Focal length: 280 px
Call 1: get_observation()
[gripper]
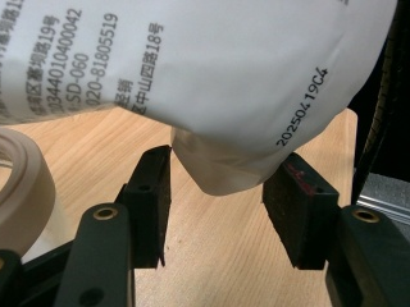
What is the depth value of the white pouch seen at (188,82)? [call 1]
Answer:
69 millimeters
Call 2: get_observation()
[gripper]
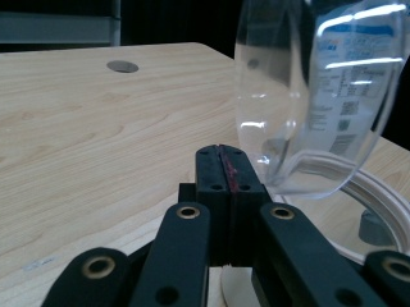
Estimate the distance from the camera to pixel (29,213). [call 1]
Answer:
82 millimeters
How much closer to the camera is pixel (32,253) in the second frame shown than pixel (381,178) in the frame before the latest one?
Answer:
1065 millimeters
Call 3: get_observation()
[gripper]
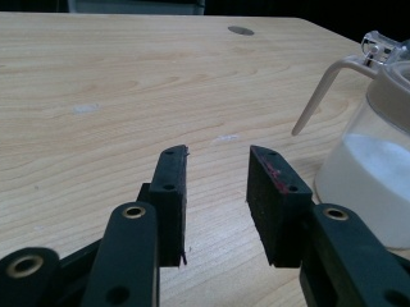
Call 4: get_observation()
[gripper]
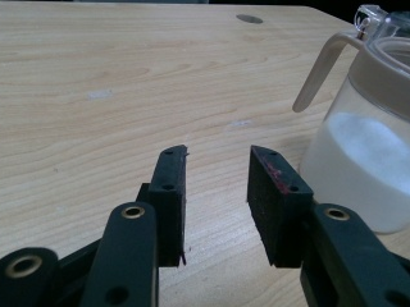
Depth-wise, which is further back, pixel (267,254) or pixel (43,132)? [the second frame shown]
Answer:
Pixel (43,132)
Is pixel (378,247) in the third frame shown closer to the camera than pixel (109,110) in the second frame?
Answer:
Yes
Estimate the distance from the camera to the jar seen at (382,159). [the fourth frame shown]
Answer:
152 millimeters
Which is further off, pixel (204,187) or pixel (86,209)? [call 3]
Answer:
Pixel (204,187)
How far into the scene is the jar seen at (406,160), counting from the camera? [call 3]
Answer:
158 millimeters
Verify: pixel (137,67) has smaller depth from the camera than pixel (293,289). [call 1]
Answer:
Yes
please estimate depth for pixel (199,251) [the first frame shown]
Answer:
173 millimeters
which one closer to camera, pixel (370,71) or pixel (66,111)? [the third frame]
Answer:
Pixel (370,71)
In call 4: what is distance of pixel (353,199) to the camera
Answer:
169 millimeters
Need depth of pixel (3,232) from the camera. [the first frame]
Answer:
72 millimeters
